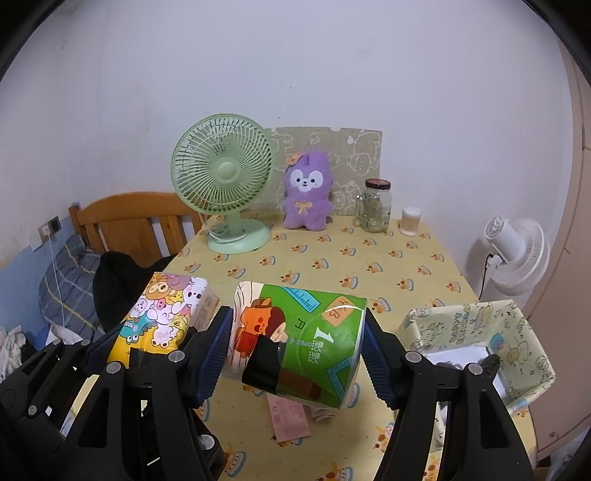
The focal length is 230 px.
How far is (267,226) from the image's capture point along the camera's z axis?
627 millimetres

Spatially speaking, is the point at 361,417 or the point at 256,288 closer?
the point at 256,288

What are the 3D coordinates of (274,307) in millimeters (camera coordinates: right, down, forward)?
(-9, 26, 108)

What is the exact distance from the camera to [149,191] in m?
0.731

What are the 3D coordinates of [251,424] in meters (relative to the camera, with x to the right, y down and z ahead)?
(-0.050, 0.201, 0.211)

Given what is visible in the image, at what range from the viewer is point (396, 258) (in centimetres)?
49.6

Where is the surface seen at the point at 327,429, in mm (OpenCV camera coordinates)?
(39, 202, 203)

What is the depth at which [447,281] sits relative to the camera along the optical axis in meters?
0.410

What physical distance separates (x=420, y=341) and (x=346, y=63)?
0.682 meters

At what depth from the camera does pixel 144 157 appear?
26.09 inches

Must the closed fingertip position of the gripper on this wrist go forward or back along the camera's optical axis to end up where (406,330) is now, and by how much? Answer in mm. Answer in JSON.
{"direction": "forward", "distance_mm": 93}

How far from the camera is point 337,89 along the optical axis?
515mm

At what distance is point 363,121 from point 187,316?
663mm

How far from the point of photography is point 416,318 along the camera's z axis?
0.224m

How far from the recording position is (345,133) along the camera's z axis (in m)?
0.584

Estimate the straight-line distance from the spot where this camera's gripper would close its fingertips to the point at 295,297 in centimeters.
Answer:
2.7

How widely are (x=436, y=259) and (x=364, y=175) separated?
0.327 metres

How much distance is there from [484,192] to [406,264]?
504 mm

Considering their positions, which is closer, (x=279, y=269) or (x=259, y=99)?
(x=279, y=269)

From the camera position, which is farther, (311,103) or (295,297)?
(311,103)

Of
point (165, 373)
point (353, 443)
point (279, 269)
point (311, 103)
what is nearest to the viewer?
point (165, 373)

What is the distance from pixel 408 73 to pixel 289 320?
73.6cm

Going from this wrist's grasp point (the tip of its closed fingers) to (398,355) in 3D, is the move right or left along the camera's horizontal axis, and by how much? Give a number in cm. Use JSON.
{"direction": "right", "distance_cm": 3.9}

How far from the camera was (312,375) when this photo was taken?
8.2 cm

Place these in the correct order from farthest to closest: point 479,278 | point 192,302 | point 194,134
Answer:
1. point 479,278
2. point 194,134
3. point 192,302

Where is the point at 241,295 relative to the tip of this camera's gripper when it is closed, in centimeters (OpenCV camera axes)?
(-2.9, -1.4, -1.0)

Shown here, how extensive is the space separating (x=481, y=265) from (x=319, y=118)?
0.865 metres
